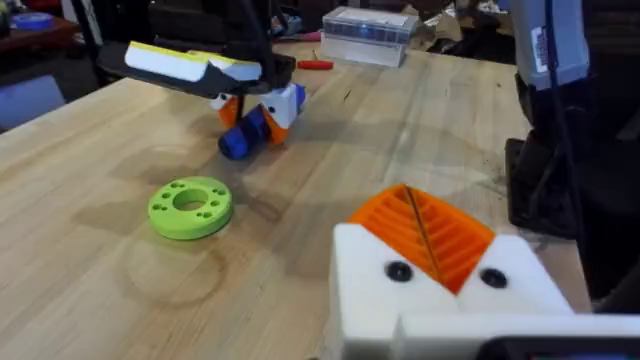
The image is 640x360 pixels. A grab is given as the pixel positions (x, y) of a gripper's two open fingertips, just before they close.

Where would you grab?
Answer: [[190, 208], [248, 213]]

